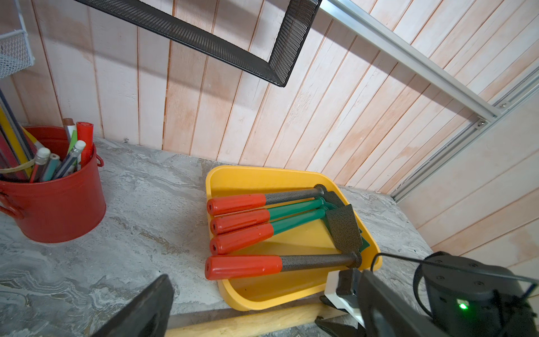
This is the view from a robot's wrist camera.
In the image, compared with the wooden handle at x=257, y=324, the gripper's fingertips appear higher.
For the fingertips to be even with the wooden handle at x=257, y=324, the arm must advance 8.4 cm.
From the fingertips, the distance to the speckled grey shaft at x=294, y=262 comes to 21.7 cm.
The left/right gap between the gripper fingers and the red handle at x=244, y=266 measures 2.6 cm to the left.
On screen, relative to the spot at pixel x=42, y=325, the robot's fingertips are higher.
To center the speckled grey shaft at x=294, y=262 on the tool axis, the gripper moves 4.7 cm to the right and 16.0 cm down.
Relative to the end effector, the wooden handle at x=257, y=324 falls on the left.
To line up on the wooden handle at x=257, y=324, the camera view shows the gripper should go down.
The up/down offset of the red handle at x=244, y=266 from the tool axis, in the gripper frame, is 11.9 cm down.
